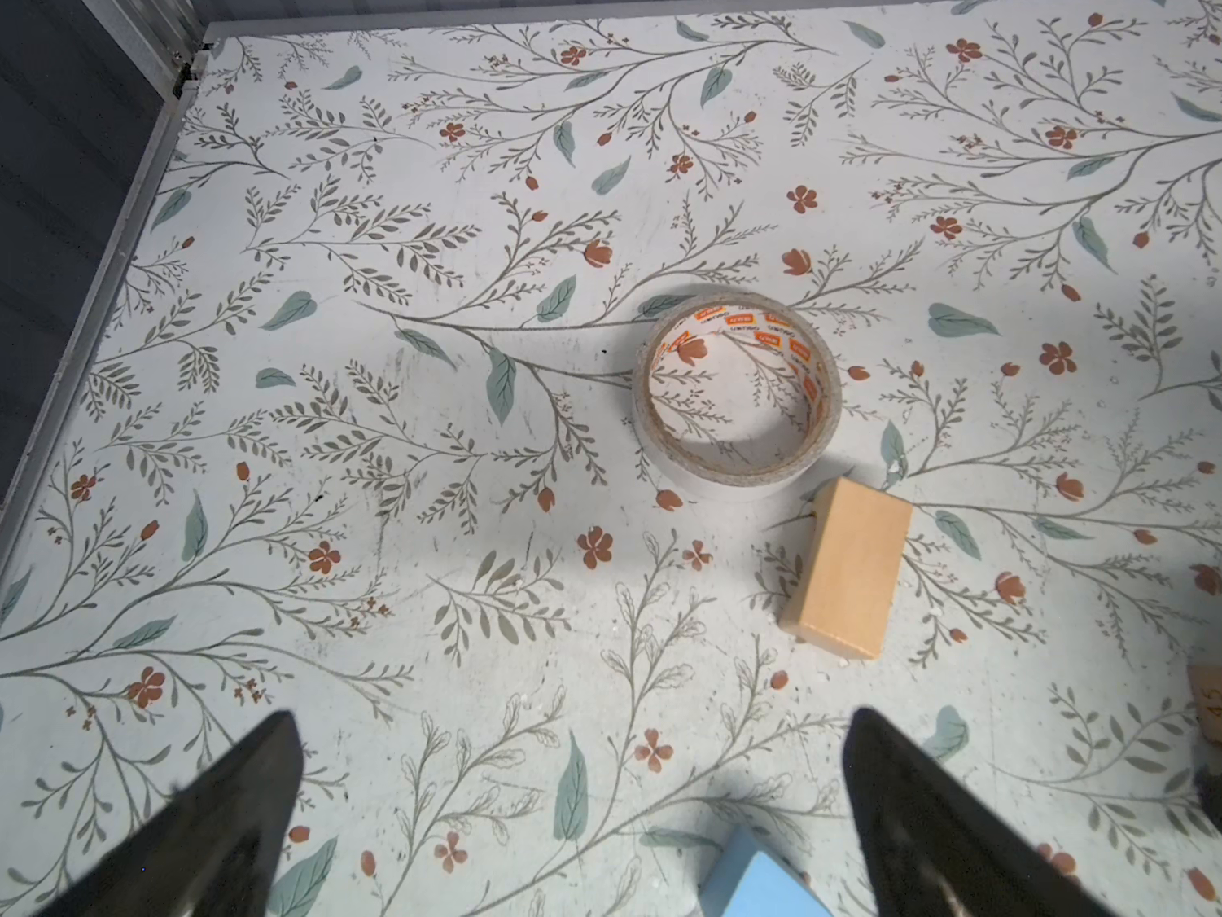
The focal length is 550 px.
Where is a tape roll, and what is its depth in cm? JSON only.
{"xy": [735, 397], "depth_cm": 26.9}
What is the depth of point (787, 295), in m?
0.286
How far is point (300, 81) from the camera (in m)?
0.372
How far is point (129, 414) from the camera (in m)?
0.296
